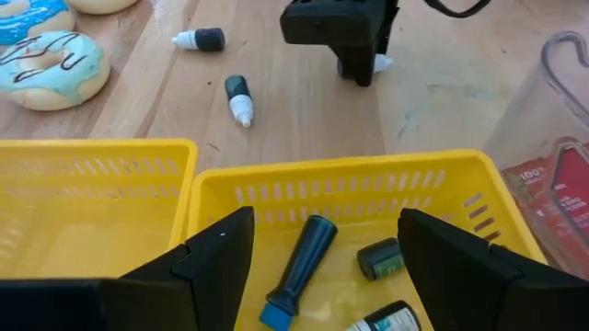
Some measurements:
depth check: the spot at x=301, y=303 vs the spot at x=367, y=146, which is farther
A. the spot at x=301, y=303
B. the spot at x=367, y=146
B.
More than 40 centimetres between the camera and the yellow basket at x=221, y=179?
A. Yes
B. No
B.
Distance from camera to the spot at x=459, y=201: does it exceed 10 centimetres?
A. No
B. Yes
B.
How far does the marker at x=299, y=262 lie from the point of view of this shot?
A. 4.1 centimetres
B. 16.7 centimetres
C. 8.2 centimetres
D. 2.0 centimetres
B.
Find the depth of the spot at x=79, y=146.
A. 15.9 centimetres
B. 3.4 centimetres
C. 7.4 centimetres
A.
distance camera the spot at x=560, y=45
A. 28.3 centimetres
B. 13.7 centimetres
C. 3.2 centimetres
D. 6.7 centimetres
B.
Give me the range from the camera to the spot at x=228, y=30.
A. 46.8 centimetres
B. 31.1 centimetres
B.
Distance between the marker at x=299, y=262 and the yellow basket at x=221, y=179 please
A. 6.4 centimetres
B. 10.8 centimetres
A.
